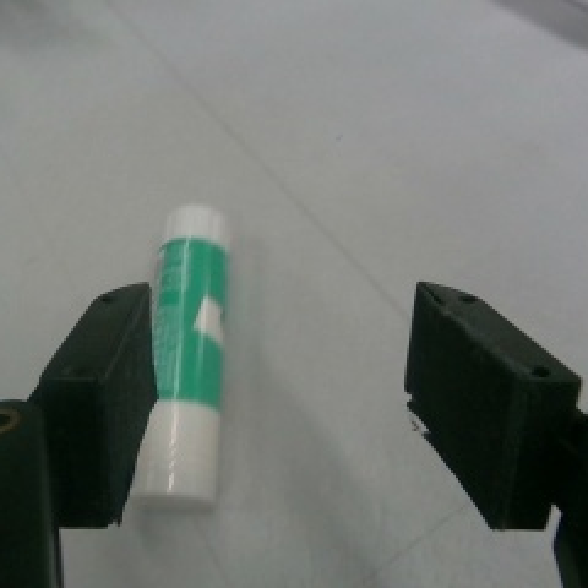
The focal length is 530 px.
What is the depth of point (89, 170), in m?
0.238
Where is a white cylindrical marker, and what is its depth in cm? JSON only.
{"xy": [175, 476], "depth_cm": 14.1}
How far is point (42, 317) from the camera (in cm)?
20.2
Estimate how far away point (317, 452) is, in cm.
16.2
